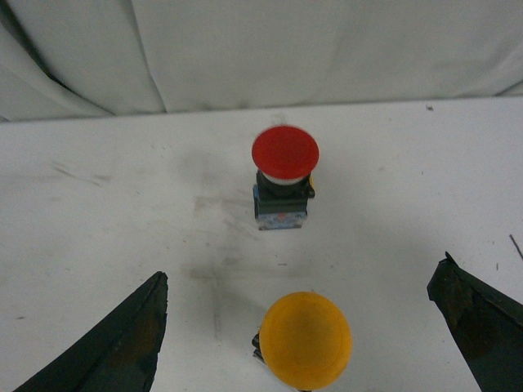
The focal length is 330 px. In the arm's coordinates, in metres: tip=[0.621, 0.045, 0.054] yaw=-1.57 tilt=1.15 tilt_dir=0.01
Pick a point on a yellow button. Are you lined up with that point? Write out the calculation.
Yellow button: pixel (306, 340)
Where the gripper would land if it went straight down: (280, 316)
Gap right in the image ≈ 0.011 m
Gap up in the image ≈ -0.010 m
Image right, in the arm's axes = (cos(yaw), sin(yaw)) = (cos(-1.57), sin(-1.57)) = (0.001, -1.000)
Image up, in the arm's axes = (-sin(yaw), cos(yaw)) = (1.000, 0.001)
Move = gap right · image right + gap up · image up = 0.011 · (0.001, -1.000) + (-0.010) · (1.000, 0.001) = (-0.010, -0.011) m
New position = tip + move = (0.621, 0.045) + (-0.010, -0.011) = (0.611, 0.034) m
Length of the move = √((-0.010)² + (-0.011)²) = 0.015 m
Lined up (within 0.02 m)? 0.015 < 0.02, so yes
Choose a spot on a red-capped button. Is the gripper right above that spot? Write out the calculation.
Red-capped button: pixel (286, 153)
Where the gripper would land if it went straight down: (280, 316)
Gap right in the image ≈ 0.005 m
Gap up in the image ≈ 0.087 m
Image right, in the arm's axes = (cos(yaw), sin(yaw)) = (cos(-1.57), sin(-1.57)) = (0.001, -1.000)
Image up, in the arm's axes = (-sin(yaw), cos(yaw)) = (1.000, 0.001)
Move = gap right · image right + gap up · image up = 0.005 · (0.001, -1.000) + 0.087 · (1.000, 0.001) = (0.087, -0.005) m
New position = tip + move = (0.621, 0.045) + (0.087, -0.005) = (0.708, 0.040) m
Length of the move = √(0.087² + (-0.005)²) = 0.087 m
Lined up (within 0.02 m)? 0.087 ≥ 0.02, so no
